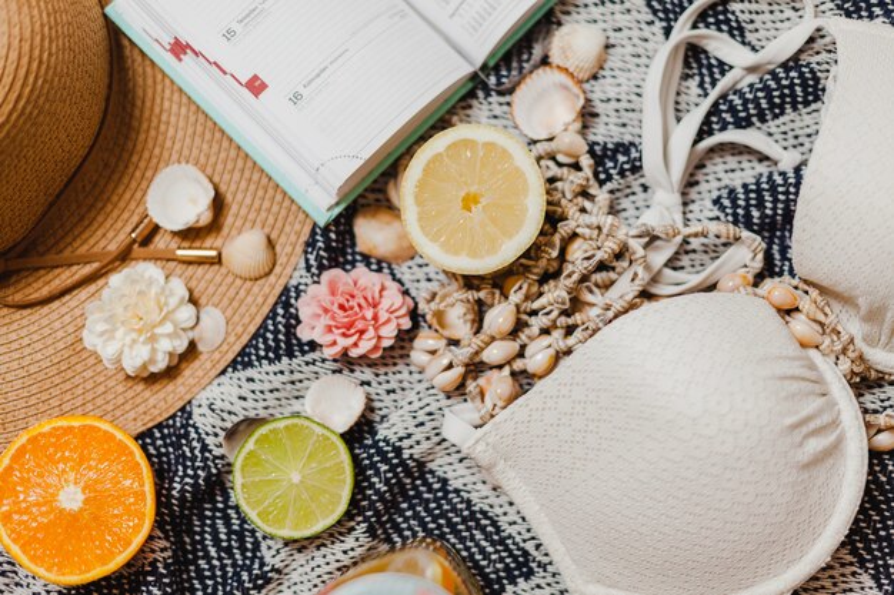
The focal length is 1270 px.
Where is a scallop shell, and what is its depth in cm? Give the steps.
Pixel: (547, 102)
Edges: (521, 130), (571, 74)
Span in pixels = √((571 - 521)² + (130 - 74)²) = 75 px
Actual span ≈ 3.2 cm
Distance = focal length · actual span / span in pixels = 1270 · 3.2 / 75 = 54.2 cm
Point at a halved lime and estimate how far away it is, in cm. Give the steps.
Pixel: (293, 477)
Edges: (259, 528), (326, 427)
Span in pixels = √((326 - 259)² + (528 - 427)²) = 121 px
Actual span ≈ 5.0 cm
Distance = focal length · actual span / span in pixels = 1270 · 5.0 / 121 = 52.5 cm
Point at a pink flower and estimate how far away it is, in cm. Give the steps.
Pixel: (353, 313)
Edges: (299, 316), (412, 307)
Span in pixels = √((412 - 299)² + (316 - 307)²) = 113 px
Actual span ≈ 4.7 cm
Distance = focal length · actual span / span in pixels = 1270 · 4.7 / 113 = 52.8 cm
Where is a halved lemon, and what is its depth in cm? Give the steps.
Pixel: (473, 199)
Edges: (456, 271), (489, 126)
Span in pixels = √((489 - 456)² + (271 - 126)²) = 149 px
Actual span ≈ 6.0 cm
Distance = focal length · actual span / span in pixels = 1270 · 6.0 / 149 = 51.1 cm
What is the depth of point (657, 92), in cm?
51.8
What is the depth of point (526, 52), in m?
0.542
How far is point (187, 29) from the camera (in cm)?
51.1
